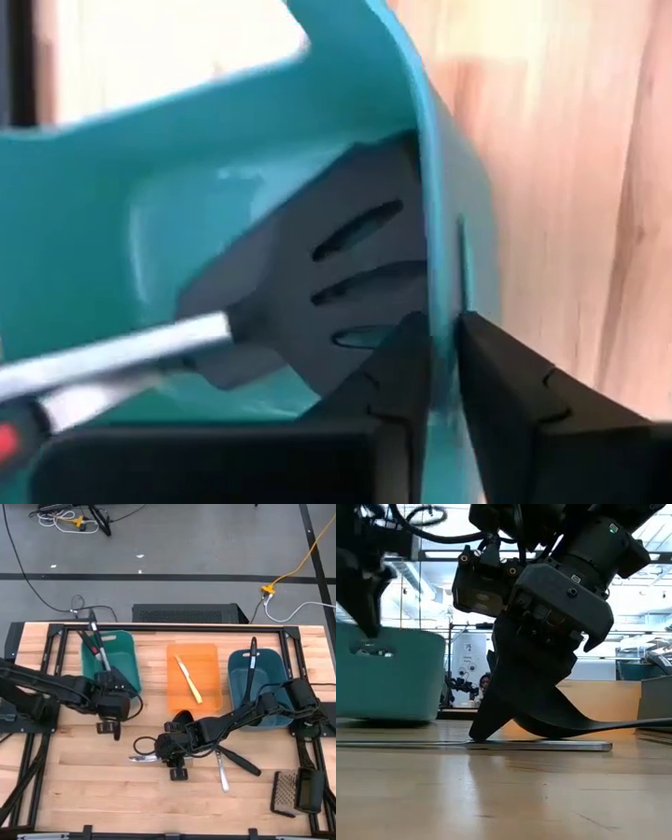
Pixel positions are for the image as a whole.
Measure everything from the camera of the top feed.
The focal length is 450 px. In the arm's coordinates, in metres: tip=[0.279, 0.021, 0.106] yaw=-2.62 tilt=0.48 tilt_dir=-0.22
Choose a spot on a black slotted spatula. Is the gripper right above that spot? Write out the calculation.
Black slotted spatula: pixel (336, 274)
Where the gripper would land: (511, 288)
Gap right in the image: about -0.068 m
Gap up in the image: about 0.009 m
Image right, in the arm's axes = (cos(yaw), sin(yaw)) = (cos(-2.62), sin(-2.62)) = (-0.867, -0.498)
Image up, in the arm's axes = (-sin(yaw), cos(yaw)) = (0.498, -0.867)
Move = gap right * image right + gap up * image up = -0.068 * (-0.867, -0.498) + 0.009 * (0.498, -0.867) = (0.063, 0.026) m
Target = tip + move = (0.279, 0.021) + (0.063, 0.026) = (0.342, 0.047) m
Distance to move = sqrt(0.063^2 + 0.026^2) = 0.068 m
Lined up (within 0.02 m)? 0.068 >= 0.02, so no
